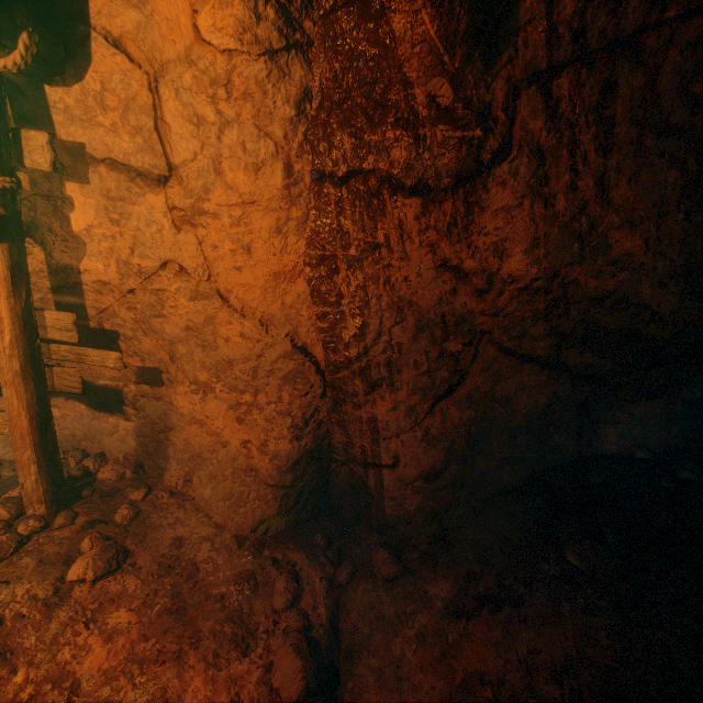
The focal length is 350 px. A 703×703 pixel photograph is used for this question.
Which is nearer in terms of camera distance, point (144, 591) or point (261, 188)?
point (261, 188)

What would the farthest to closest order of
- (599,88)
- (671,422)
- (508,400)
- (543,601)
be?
(671,422) > (508,400) > (543,601) > (599,88)

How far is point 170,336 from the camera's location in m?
3.42

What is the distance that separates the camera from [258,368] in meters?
3.33

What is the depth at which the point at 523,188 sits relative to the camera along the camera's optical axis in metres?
2.68

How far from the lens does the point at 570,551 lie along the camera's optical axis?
3.04 metres

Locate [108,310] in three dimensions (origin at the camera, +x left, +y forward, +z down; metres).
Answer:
(2.35, 3.39, -0.40)

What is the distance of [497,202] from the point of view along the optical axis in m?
2.72

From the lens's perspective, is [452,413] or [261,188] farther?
[452,413]

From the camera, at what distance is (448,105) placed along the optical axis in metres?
2.38

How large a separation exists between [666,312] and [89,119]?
492cm

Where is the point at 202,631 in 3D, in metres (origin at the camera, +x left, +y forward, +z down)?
(1.15, 2.71, 2.15)

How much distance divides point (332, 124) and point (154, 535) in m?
3.98

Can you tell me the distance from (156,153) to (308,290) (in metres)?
1.52

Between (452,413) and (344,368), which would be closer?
(344,368)

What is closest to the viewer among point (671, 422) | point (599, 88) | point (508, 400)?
point (599, 88)

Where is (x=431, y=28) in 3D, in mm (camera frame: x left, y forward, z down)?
(-458, 2023, -1862)

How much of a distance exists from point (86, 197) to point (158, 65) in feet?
3.95

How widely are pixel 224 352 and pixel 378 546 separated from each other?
231cm

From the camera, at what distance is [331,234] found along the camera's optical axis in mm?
2836

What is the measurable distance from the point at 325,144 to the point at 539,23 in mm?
1576

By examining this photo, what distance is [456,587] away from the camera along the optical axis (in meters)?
3.04

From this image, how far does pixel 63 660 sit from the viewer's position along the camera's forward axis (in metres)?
2.46
